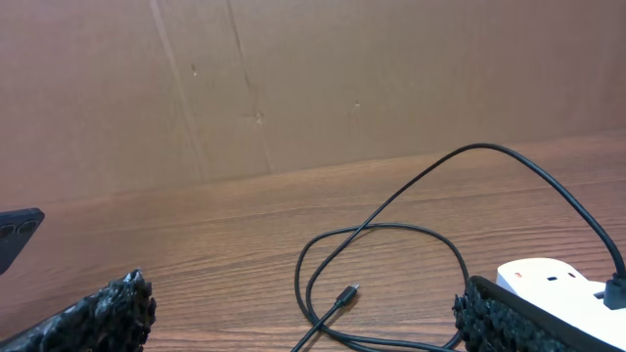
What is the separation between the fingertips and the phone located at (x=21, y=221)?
Something like 10.9 inches.

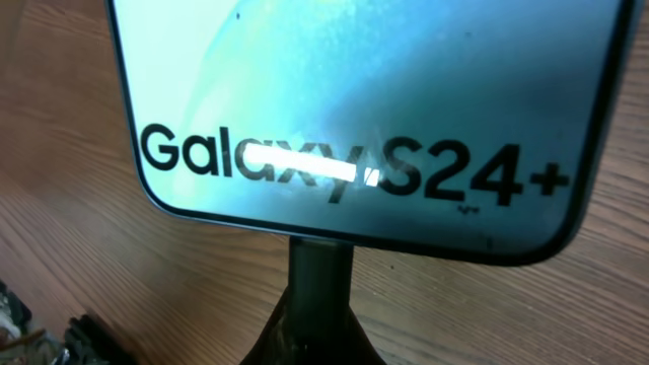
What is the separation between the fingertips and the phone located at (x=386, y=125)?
Something like 2.5 inches.

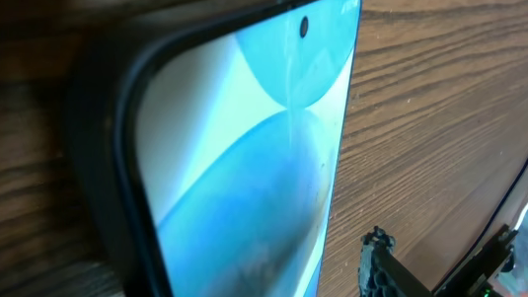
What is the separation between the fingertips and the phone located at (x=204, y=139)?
Something like 2.1 inches.

